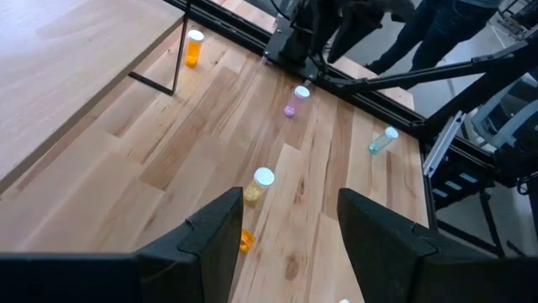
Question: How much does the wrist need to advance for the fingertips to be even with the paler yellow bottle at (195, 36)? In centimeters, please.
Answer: 40.8 cm

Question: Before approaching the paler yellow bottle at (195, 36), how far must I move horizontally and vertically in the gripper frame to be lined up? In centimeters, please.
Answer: left: 14.1 cm / up: 8.5 cm

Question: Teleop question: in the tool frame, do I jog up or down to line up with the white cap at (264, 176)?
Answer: down

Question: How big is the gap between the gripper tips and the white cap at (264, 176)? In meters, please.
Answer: 0.249 m

